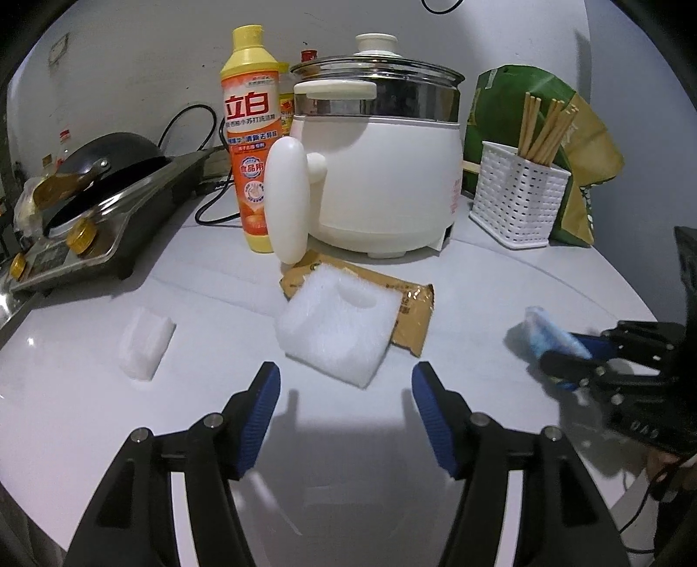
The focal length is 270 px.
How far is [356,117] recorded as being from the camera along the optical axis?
0.543 ft

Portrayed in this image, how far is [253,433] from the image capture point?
0.079 m

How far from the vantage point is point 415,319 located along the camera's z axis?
0.192 m

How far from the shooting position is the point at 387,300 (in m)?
0.164

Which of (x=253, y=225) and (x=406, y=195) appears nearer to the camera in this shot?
(x=406, y=195)

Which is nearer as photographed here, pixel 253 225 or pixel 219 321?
pixel 219 321

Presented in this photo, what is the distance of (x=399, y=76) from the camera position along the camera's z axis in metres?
0.145

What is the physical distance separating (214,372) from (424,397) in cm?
14.2

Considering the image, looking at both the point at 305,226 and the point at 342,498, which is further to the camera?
the point at 305,226

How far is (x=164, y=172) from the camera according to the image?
30.2cm

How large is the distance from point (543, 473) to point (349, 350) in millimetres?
117

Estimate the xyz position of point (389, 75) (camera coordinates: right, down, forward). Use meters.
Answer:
(0.033, -0.163, 0.144)

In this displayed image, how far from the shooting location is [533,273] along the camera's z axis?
9.82 inches

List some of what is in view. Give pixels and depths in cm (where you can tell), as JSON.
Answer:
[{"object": "green bag", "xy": [504, 105], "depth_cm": 26.9}, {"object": "stove", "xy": [109, 214]}, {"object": "yellow detergent bottle", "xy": [251, 131], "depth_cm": 18.5}, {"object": "large white foam block", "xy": [338, 325], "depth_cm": 15.7}, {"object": "white electric pot", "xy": [384, 175], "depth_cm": 18.8}, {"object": "brown foil packet", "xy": [412, 312], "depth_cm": 19.5}]

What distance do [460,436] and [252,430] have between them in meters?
0.068

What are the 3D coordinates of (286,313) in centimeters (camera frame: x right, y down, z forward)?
(-3.5, 0.9, 15.8)

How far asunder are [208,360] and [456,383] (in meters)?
0.174

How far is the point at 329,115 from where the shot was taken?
172mm
